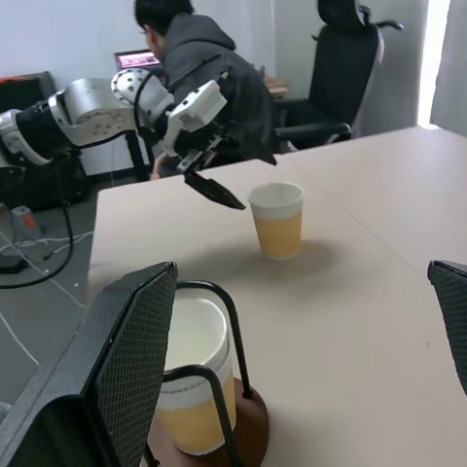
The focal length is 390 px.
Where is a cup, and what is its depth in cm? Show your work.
Position in the image: (283, 238)
Edge pixels: (276, 183), (276, 259)
Apparent size = 259 - 183 = 76 px
Real size ≈ 9.9 cm
Distance = focal length × real size / apparent size = 390 × 9.9 / 76 = 50.8 cm
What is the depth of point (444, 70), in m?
1.01
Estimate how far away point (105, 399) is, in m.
0.06
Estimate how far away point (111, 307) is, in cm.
7.3
